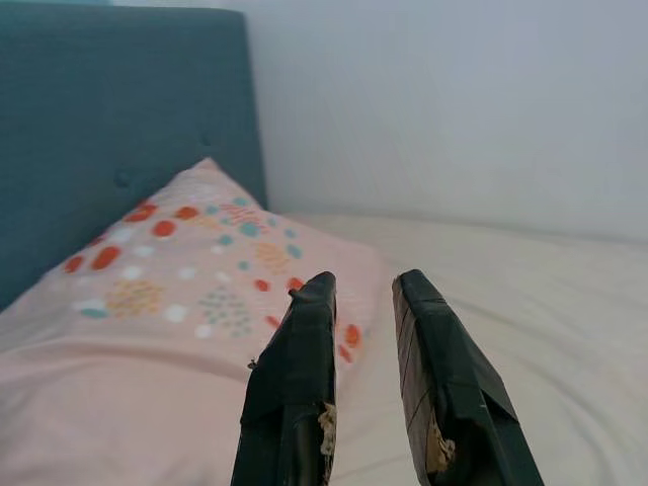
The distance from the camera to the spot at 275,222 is 24 inches.
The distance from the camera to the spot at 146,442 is 12 inches.
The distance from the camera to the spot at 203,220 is 21 inches.
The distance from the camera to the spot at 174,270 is 18 inches.
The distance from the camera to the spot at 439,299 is 3 inches.
